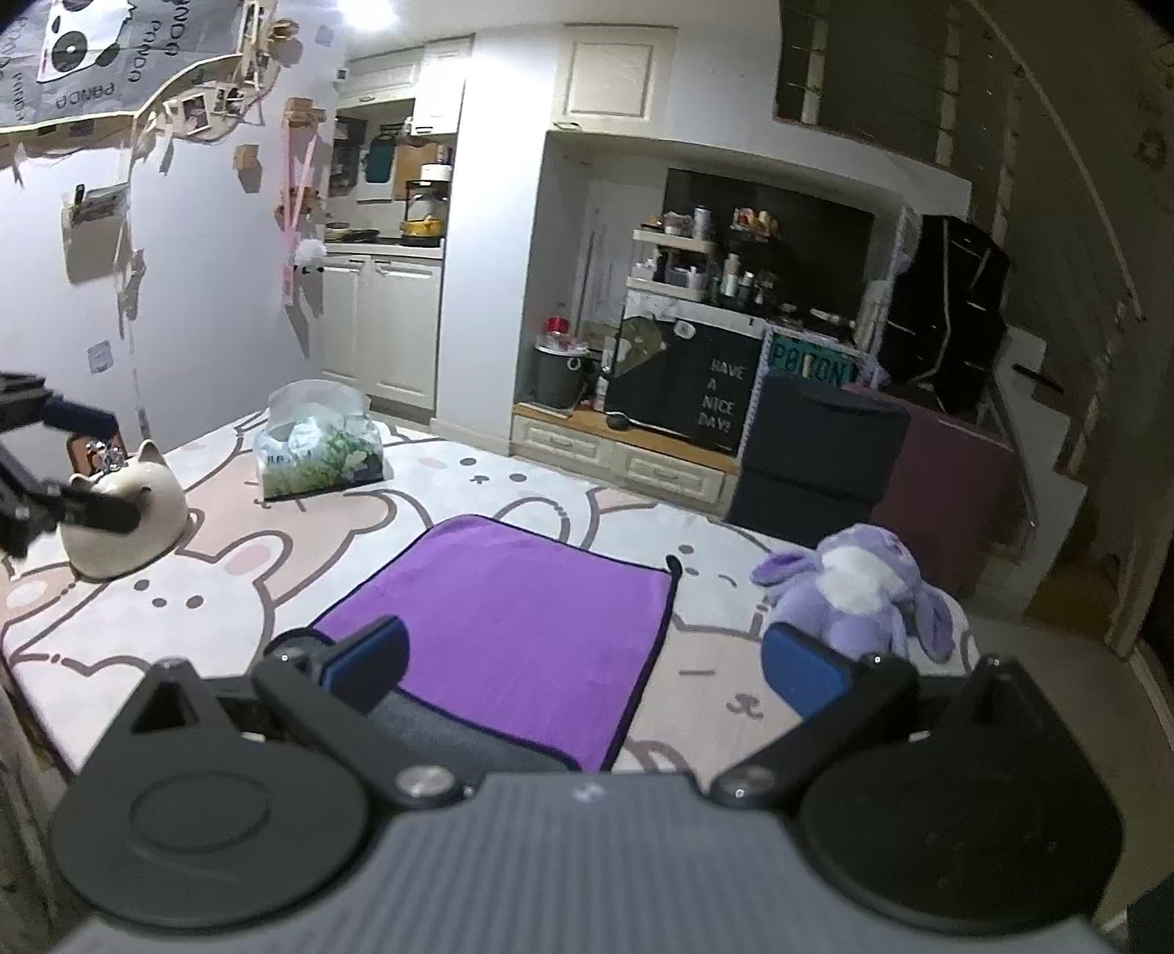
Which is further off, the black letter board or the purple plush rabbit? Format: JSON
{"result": "black letter board"}

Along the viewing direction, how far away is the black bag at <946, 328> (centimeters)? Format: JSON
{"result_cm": 163.6}

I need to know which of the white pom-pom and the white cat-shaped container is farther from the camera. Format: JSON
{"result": "white pom-pom"}

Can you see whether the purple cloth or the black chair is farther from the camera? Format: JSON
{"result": "black chair"}

